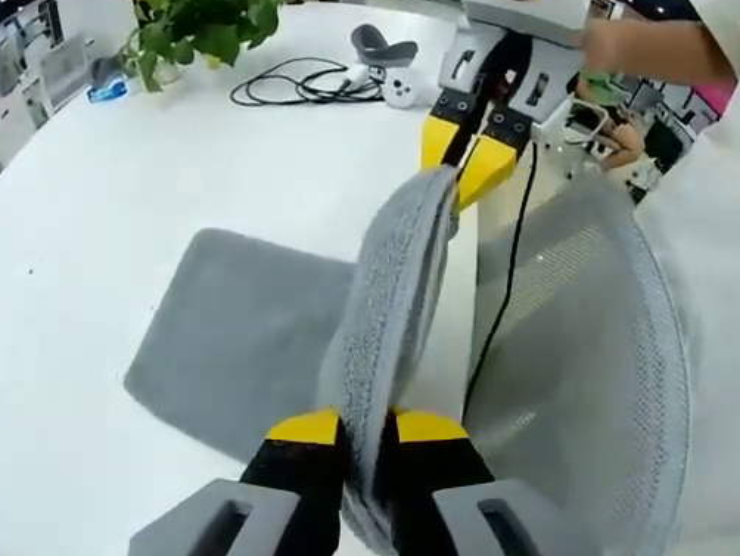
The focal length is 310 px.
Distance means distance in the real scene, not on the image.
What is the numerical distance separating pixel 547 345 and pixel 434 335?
11.1 centimetres

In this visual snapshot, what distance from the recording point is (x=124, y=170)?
0.368m

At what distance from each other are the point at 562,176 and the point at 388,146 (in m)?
2.161

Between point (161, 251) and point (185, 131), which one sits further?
point (185, 131)

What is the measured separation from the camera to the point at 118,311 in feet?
0.849

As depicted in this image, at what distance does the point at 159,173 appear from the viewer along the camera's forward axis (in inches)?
14.57

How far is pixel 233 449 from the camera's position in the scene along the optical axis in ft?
0.713

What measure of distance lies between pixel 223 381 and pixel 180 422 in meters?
0.059

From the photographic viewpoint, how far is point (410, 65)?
0.660 metres

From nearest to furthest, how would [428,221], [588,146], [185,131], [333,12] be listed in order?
1. [428,221]
2. [185,131]
3. [333,12]
4. [588,146]

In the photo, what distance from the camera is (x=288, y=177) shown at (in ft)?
1.264

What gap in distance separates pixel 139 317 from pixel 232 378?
128mm

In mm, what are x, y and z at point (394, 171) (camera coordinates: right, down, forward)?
(33, -146, 415)

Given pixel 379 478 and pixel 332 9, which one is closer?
pixel 379 478

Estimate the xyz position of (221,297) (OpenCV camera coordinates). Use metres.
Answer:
(-0.148, 0.020, 0.289)

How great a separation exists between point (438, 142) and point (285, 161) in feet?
0.972

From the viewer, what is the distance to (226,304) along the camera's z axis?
285 millimetres

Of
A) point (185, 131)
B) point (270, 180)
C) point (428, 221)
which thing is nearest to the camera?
point (428, 221)

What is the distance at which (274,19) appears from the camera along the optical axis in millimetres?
418

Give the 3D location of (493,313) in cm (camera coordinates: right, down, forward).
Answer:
(13.2, 3.9, 31.9)

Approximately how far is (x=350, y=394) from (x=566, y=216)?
0.281m

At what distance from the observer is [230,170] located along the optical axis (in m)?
0.383

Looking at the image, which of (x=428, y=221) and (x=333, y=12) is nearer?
(x=428, y=221)
